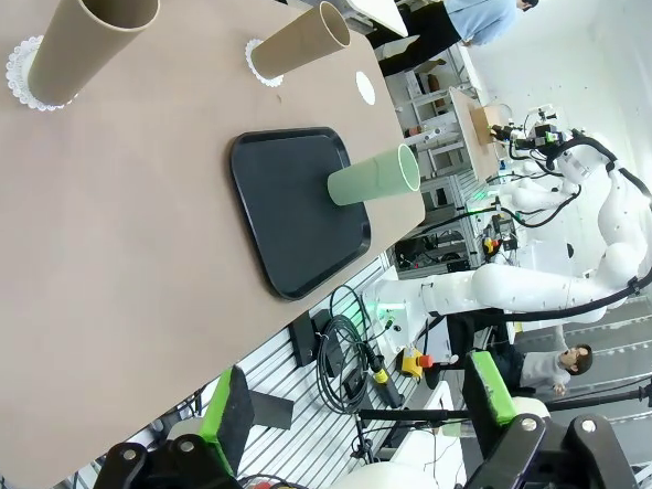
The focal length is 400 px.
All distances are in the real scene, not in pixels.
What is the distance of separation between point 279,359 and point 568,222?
4.649 m

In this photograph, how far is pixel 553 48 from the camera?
152.93 inches

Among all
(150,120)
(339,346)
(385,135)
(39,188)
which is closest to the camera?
(39,188)

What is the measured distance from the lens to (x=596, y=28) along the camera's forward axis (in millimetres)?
3388

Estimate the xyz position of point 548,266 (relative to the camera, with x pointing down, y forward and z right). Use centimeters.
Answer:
(13.7, 226.4, 141.4)

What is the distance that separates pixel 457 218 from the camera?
2371 millimetres

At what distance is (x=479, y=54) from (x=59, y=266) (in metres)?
5.196

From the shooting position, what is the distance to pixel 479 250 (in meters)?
2.449

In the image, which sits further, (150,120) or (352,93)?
(352,93)

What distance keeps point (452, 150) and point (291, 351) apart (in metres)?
2.447

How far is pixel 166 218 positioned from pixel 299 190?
10.85 inches

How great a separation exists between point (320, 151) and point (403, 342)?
0.639 metres

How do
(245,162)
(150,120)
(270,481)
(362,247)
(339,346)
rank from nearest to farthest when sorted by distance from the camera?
(150,120)
(245,162)
(270,481)
(362,247)
(339,346)

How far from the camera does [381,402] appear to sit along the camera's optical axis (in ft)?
3.414

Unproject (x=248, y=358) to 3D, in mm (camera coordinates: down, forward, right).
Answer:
(207, 700, -141)

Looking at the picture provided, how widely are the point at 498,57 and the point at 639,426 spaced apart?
4.388m

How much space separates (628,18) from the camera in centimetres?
261.0

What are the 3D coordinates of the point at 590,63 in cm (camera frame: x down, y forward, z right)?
(-219.7, 371.4, 318.4)

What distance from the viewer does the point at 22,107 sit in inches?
12.18

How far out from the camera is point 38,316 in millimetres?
302

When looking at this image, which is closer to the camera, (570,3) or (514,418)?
(514,418)

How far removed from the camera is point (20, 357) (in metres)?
0.278

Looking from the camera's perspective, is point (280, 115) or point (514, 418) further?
point (280, 115)
